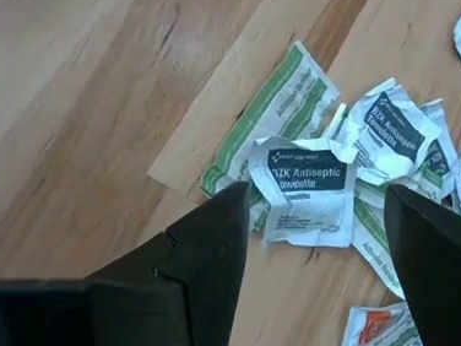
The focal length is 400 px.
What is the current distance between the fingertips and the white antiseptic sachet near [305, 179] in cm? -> It measures 6.1 centimeters.
